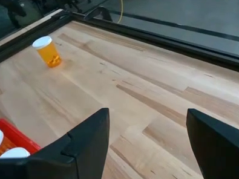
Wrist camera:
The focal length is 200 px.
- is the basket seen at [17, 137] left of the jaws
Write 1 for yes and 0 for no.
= 1
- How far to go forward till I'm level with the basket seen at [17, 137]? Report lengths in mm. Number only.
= 129
